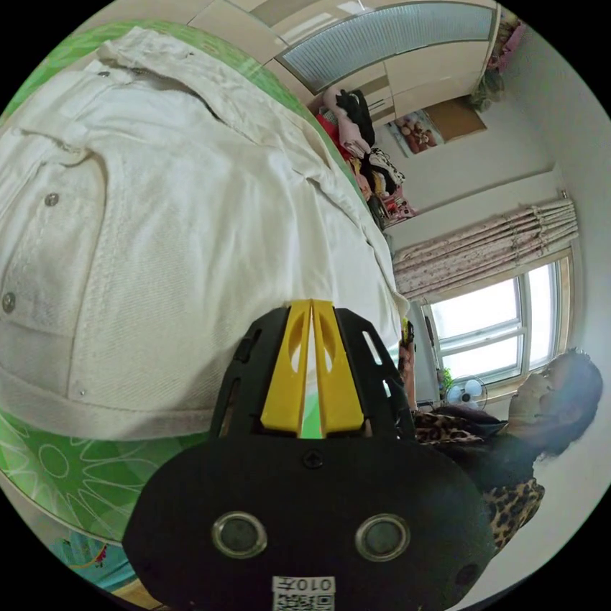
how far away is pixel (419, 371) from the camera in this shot about 269cm
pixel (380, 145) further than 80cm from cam yep
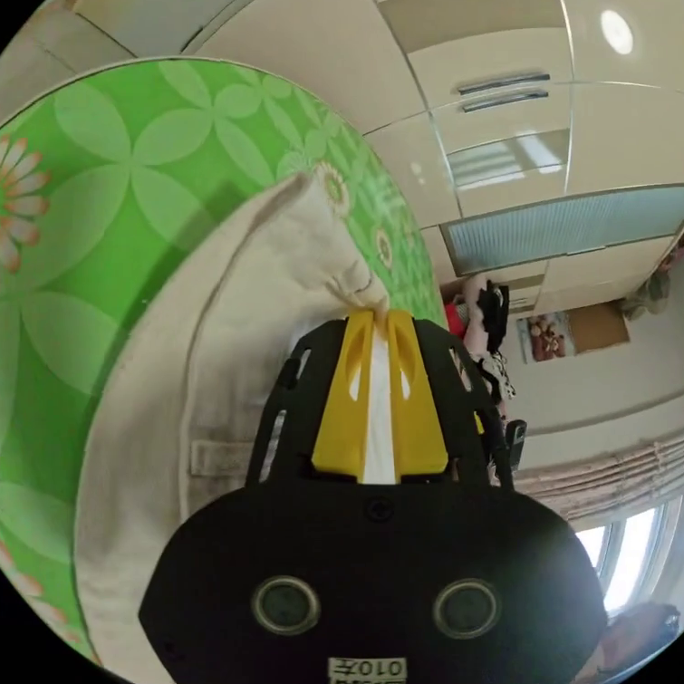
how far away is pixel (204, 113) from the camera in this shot about 13cm
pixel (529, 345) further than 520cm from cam nope
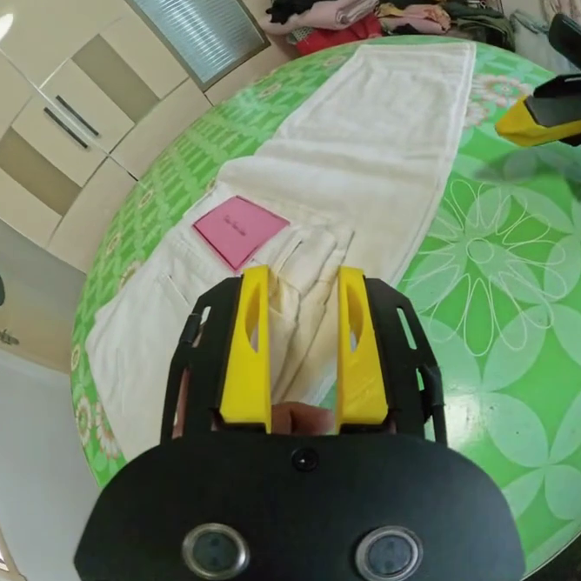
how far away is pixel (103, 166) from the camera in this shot about 78cm
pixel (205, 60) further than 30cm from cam yep
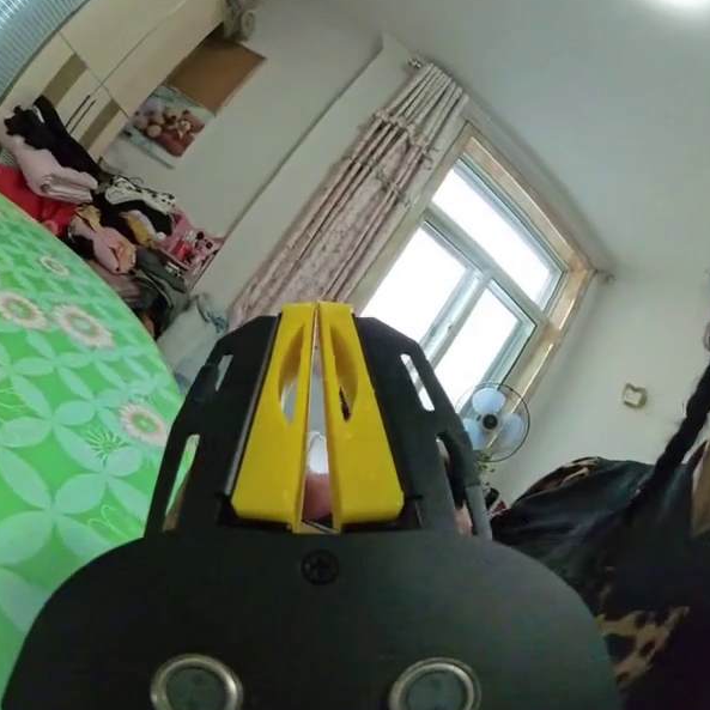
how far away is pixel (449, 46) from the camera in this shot about 194cm
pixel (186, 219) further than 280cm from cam nope
